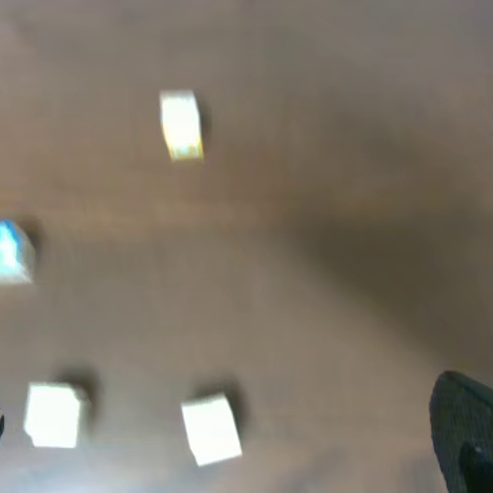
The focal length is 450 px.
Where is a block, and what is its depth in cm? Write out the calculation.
Position in the image: (207, 415)
Edge pixels: (188, 435), (236, 423)
Span in the image = √((236 − 188)² + (435 − 423)²) = 49 px
True span ≈ 3.2 cm
Distance = focal length × true span / span in the image = 450 × 3.2 / 49 = 29.4 cm
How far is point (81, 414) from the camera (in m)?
0.303
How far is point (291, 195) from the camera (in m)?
0.378
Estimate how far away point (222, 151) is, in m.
0.396
